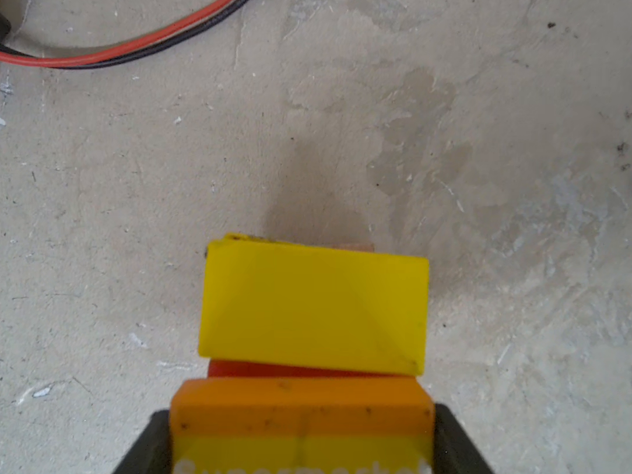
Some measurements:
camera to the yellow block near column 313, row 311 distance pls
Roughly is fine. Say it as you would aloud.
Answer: One hundred two millimetres
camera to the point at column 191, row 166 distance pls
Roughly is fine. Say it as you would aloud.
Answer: One hundred seventy-two millimetres
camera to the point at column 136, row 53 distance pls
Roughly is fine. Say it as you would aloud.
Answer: One hundred sixty-eight millimetres
